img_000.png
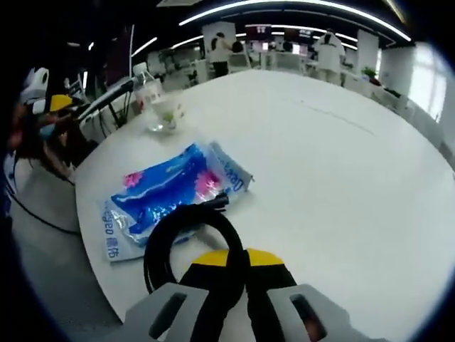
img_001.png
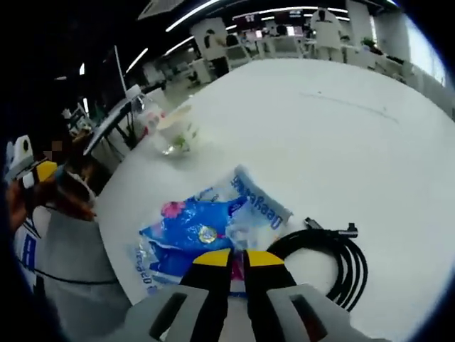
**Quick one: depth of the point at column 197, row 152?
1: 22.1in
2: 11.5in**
2

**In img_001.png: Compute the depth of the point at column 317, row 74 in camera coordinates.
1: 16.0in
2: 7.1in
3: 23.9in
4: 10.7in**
1

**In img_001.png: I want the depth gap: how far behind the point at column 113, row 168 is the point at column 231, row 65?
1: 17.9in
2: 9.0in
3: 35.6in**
3

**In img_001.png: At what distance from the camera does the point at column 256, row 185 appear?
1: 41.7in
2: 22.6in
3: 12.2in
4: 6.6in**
4

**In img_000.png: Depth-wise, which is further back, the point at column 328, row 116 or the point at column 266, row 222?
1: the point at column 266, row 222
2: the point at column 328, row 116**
2

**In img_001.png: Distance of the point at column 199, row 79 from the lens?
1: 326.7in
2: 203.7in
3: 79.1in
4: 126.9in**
4

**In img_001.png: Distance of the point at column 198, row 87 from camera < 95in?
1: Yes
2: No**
2

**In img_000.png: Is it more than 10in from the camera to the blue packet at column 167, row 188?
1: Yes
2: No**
2

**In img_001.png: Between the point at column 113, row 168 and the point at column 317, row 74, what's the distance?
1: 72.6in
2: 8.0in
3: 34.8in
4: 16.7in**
1

